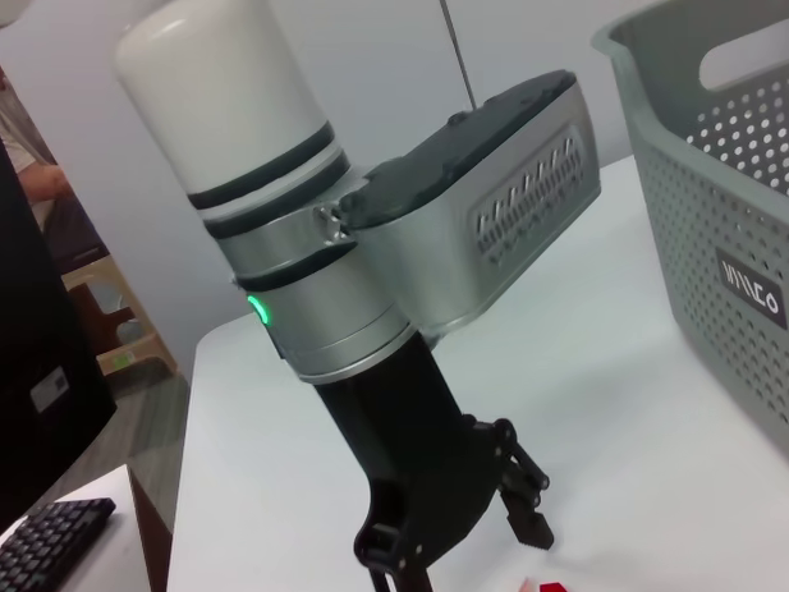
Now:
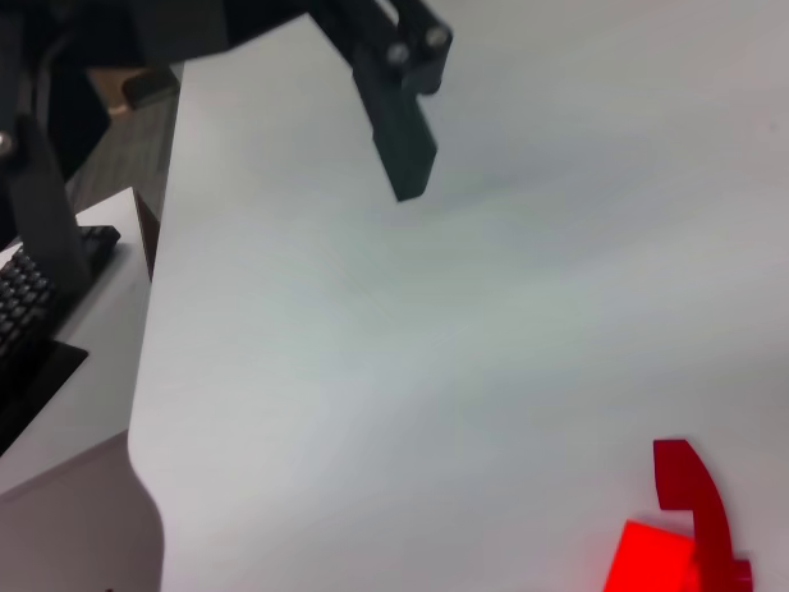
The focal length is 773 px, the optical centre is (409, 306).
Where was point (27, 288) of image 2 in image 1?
[30, 556]
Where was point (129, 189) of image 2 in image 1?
[124, 466]
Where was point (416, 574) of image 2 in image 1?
out of view
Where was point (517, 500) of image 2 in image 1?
out of view
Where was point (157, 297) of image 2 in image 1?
[181, 532]
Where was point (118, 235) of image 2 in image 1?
[113, 507]
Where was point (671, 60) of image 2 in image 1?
[552, 345]
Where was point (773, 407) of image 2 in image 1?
[621, 563]
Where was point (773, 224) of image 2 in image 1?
[618, 448]
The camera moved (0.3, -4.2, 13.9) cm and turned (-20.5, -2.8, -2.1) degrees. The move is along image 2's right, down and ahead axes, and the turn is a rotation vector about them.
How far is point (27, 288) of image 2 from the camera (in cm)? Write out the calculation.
Match in image 1: (30, 556)
Lens distortion: small
Corrected for the turn = (30, 556) rotated by (20.5, 2.8, 2.1) degrees = (88, 257)
Parallax in x = 88 - 27 = 61 px
Pixels from centre = 88 - 409 = -321 px
Depth = (focal length * move right - pixels from centre * move ahead) / parallax = (773 * 0.3 - (-321) * 13.9) / 61 = (231.9 - (-4461.9)) / 61 = 4693.8 / 61 = 76.9 cm
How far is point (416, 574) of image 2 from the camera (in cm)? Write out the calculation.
Match in image 1: out of view, so can't triangulate
Depth by eye ≈ 24.9 cm
